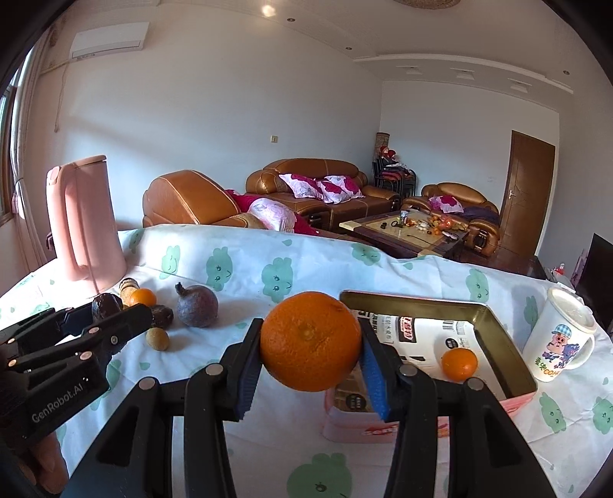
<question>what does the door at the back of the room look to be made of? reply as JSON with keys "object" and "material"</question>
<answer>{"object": "door", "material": "wood"}</answer>
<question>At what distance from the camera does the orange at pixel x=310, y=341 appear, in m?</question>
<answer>0.09 meters</answer>
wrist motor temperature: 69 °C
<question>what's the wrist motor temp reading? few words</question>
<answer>69 °C</answer>
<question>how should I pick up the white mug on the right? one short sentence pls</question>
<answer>Grip it gently by the handle or around the body and keep it upright in case there's liquid inside.</answer>
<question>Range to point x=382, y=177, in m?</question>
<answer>3.74 meters</answer>
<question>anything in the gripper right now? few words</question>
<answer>a large orange, between the fingertips</answer>
